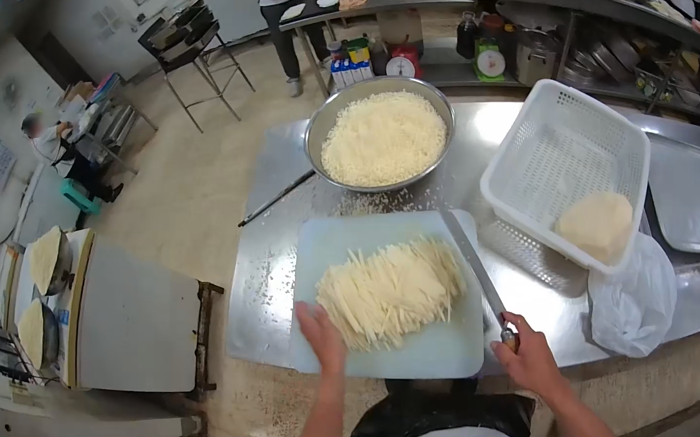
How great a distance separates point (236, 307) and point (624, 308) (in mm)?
909

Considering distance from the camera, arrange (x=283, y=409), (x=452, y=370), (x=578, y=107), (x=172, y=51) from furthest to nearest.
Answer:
(x=172, y=51) → (x=283, y=409) → (x=578, y=107) → (x=452, y=370)

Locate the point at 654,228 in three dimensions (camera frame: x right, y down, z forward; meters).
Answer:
(0.699, 0.011, 0.425)

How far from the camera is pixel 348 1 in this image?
123.1cm

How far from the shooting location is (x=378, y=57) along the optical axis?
1744 millimetres

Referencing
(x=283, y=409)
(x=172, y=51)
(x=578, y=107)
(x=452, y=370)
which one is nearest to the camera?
(x=452, y=370)

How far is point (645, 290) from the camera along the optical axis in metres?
0.373

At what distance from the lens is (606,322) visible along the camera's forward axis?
1.301 ft

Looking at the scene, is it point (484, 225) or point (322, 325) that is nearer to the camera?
point (322, 325)

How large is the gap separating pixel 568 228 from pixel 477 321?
257 mm

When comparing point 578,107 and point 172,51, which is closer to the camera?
point 578,107

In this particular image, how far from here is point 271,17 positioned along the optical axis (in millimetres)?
1654

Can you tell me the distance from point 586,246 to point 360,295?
0.424 m

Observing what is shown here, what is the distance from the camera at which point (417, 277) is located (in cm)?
53.5

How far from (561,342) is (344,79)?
1833 mm

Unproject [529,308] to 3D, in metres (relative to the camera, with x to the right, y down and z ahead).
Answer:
(0.353, 0.177, 0.502)

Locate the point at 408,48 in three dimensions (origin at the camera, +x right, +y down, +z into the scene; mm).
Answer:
(343, -1078, 1659)

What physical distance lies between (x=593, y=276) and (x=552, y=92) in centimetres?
46.4

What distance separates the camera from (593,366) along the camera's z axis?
977 millimetres

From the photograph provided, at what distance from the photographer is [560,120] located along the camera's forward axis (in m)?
0.650

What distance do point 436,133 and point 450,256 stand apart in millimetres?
283

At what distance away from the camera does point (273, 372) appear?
4.738 feet

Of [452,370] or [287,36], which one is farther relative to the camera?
[287,36]
